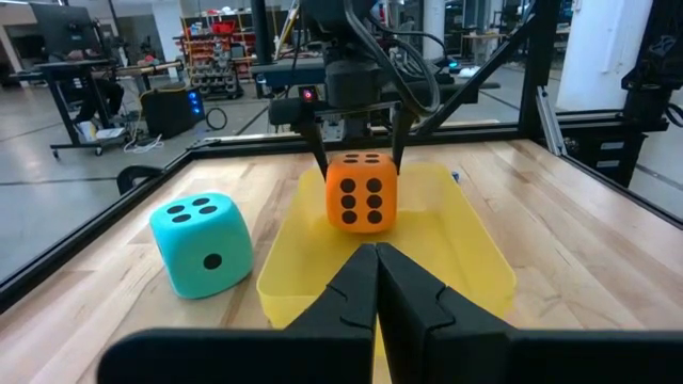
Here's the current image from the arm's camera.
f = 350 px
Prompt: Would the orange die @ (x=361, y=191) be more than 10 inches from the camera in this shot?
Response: yes

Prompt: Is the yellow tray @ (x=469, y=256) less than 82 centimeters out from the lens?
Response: yes

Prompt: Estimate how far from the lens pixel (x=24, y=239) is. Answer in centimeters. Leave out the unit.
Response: 233.4

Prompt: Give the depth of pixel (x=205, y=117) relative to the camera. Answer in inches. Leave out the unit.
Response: 185.2

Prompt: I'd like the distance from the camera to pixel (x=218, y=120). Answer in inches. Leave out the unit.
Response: 190.6

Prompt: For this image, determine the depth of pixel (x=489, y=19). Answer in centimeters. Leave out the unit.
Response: 466.0

